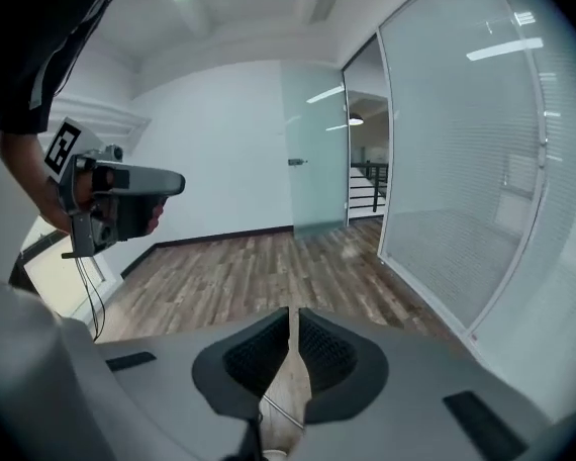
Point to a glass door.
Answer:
[317,143]

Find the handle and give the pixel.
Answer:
(285, 412)

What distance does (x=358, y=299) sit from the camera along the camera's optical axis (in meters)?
1.027

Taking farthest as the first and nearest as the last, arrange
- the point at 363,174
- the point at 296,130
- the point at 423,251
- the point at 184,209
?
the point at 363,174, the point at 184,209, the point at 296,130, the point at 423,251

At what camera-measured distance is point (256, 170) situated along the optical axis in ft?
6.107

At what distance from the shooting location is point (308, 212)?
207.5 cm

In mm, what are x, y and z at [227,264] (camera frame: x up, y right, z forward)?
(-377, -673, 1619)

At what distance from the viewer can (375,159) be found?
226.3 cm

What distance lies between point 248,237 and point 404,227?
1941 mm

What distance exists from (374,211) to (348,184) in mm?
950

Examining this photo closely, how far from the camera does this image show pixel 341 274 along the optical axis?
51.92 inches

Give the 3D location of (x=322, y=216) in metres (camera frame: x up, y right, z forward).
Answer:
(0.196, 0.499, 2.143)

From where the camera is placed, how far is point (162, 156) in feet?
5.247

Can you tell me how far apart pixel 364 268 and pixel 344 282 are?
295 mm

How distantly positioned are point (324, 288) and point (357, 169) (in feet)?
6.714

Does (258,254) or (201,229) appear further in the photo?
(201,229)

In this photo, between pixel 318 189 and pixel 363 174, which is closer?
pixel 318 189

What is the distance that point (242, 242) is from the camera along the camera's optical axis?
209.0cm

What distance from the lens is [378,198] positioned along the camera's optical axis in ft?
8.358
